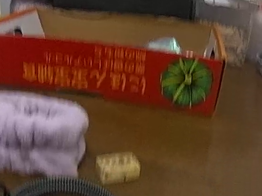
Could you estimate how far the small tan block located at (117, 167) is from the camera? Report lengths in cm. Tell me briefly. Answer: Somewhere near 27.1 centimeters.
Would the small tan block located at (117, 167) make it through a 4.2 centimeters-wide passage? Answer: Yes
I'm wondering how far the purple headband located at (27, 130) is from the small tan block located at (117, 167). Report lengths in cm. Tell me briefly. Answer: Approximately 7.5 centimeters.
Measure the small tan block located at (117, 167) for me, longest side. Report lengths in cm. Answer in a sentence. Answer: It's 3.6 centimeters long.
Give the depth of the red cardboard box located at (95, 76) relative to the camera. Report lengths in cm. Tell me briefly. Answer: Somewhere near 40.0 centimeters.
